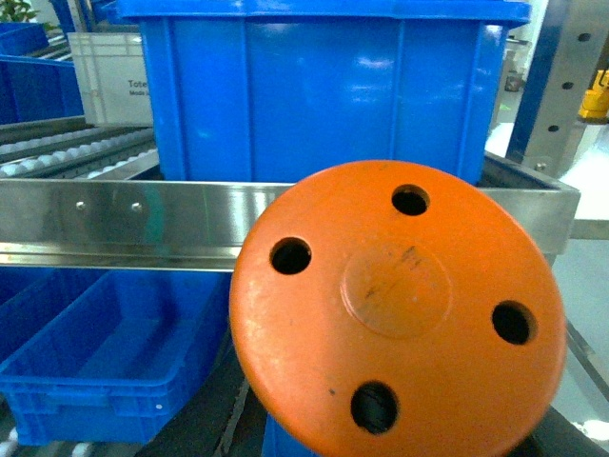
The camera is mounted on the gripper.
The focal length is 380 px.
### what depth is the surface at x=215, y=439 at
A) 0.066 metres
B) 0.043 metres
A) 0.066 metres

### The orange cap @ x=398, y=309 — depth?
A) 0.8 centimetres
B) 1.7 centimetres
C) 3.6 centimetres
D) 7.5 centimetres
D) 7.5 centimetres

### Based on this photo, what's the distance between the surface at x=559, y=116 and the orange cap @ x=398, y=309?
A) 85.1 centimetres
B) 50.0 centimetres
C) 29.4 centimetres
B) 50.0 centimetres

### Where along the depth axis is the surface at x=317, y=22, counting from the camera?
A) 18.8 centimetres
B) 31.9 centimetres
B) 31.9 centimetres

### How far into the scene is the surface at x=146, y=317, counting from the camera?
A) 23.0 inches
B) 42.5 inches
B) 42.5 inches

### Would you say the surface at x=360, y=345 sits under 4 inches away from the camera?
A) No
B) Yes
B) Yes

